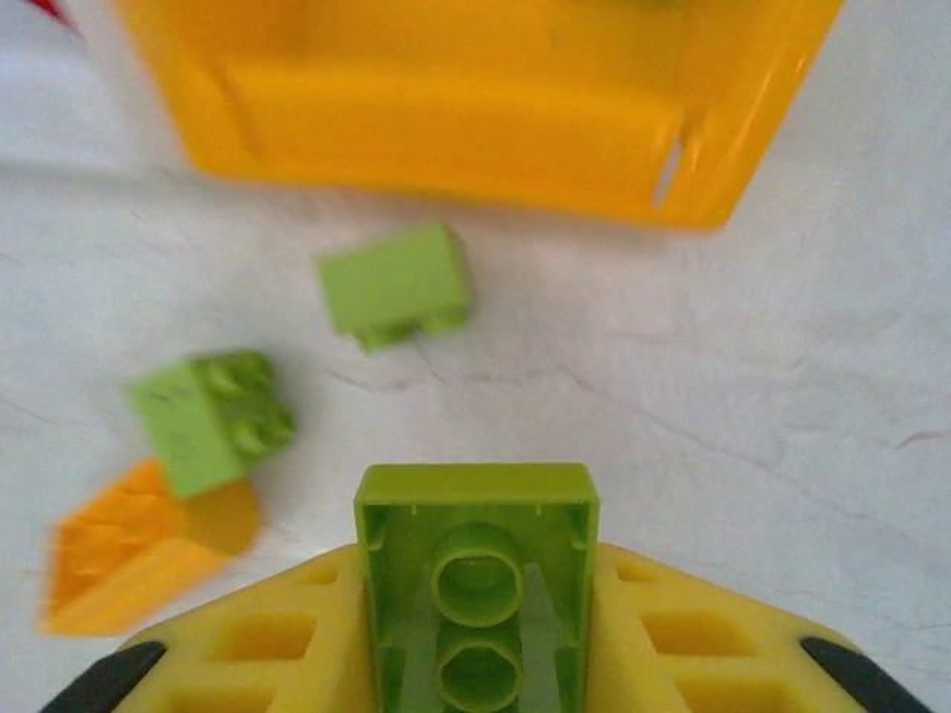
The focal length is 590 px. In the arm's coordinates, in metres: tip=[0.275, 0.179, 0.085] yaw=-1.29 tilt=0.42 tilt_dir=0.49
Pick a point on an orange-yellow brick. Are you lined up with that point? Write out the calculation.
Orange-yellow brick: at (140, 545)
Spot straight below the gripper: (477, 578)
Gap right in the image ~ -0.088 m
Gap up in the image ~ -0.014 m, after correcting for the viewing angle (in raw pixels, the point is above the landing spot)
Image right, in the arm's axes = (cos(yaw), sin(yaw)) = (cos(-1.29), sin(-1.29)) = (0.277, -0.961)
Image up, in the arm's axes = (-sin(yaw), cos(yaw)) = (0.961, 0.277)
Move = gap right * image right + gap up * image up = -0.088 * (0.277, -0.961) + (-0.014) * (0.961, 0.277) = (-0.038, 0.081) m
New position = tip + move = (0.275, 0.179) + (-0.038, 0.081) = (0.237, 0.260) m
Length of the move = sqrt((-0.038)**2 + 0.081**2) = 0.089 m
Lined up (within 0.02 m)? 0.089 >= 0.02, so no
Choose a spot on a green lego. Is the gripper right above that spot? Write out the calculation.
Green lego: at (477, 553)
Spot straight below the gripper: (477, 578)
Gap right in the image ~ 0.002 m
Gap up in the image ~ 0.010 m
Image right, in the arm's axes = (cos(yaw), sin(yaw)) = (cos(-1.29), sin(-1.29)) = (0.277, -0.961)
Image up, in the arm's axes = (-sin(yaw), cos(yaw)) = (0.961, 0.277)
Move = gap right * image right + gap up * image up = 0.002 * (0.277, -0.961) + 0.010 * (0.961, 0.277) = (0.010, 0.001) m
New position = tip + move = (0.275, 0.179) + (0.010, 0.001) = (0.285, 0.180) m
Length of the move = sqrt(0.010**2 + 0.001**2) = 0.010 m
Lined up (within 0.02 m)? 0.010 < 0.02, so yes
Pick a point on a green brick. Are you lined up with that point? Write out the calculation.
Green brick: at (388, 290)
Spot straight below the gripper: (477, 578)
Gap right in the image ~ -0.023 m
Gap up in the image ~ 0.048 m
Image right, in the arm's axes = (cos(yaw), sin(yaw)) = (cos(-1.29), sin(-1.29)) = (0.277, -0.961)
Image up, in the arm's axes = (-sin(yaw), cos(yaw)) = (0.961, 0.277)
Move = gap right * image right + gap up * image up = -0.023 * (0.277, -0.961) + 0.048 * (0.961, 0.277) = (0.040, 0.035) m
New position = tip + move = (0.275, 0.179) + (0.040, 0.035) = (0.315, 0.214) m
Length of the move = sqrt(0.040**2 + 0.035**2) = 0.053 m
Lined up (within 0.02 m)? 0.053 >= 0.02, so no
